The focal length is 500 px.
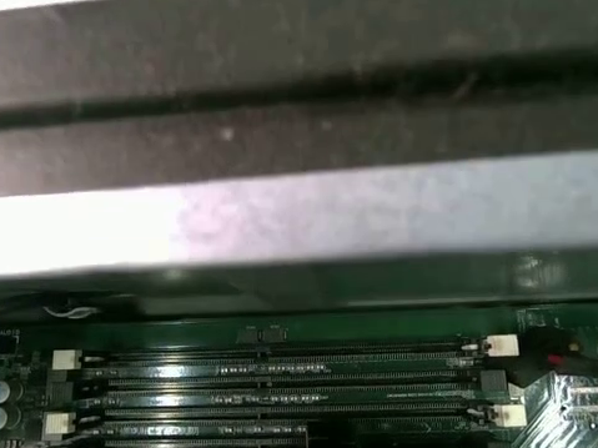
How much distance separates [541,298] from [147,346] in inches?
5.35

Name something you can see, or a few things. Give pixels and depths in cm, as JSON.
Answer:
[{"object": "case wall", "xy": [310, 127], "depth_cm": 3.0}]

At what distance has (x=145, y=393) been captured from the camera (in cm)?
17.0

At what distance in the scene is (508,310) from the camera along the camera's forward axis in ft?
0.53

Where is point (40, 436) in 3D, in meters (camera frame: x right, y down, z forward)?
(-0.092, 0.076, 0.173)

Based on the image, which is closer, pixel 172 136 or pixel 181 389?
pixel 172 136

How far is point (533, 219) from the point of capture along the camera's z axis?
1.11 inches

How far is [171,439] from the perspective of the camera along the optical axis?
0.544 feet

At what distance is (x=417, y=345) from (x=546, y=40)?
0.478 feet

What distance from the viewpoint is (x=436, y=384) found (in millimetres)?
158

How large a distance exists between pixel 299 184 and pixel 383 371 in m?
0.14

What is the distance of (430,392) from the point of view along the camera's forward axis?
0.16 metres

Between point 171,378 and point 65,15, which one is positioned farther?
point 171,378

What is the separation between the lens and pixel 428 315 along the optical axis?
165mm

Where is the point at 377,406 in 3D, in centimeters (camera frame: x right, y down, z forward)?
(2.6, 6.0, 16.0)

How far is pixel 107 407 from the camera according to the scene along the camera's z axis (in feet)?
0.56

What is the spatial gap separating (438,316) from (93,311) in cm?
11.8
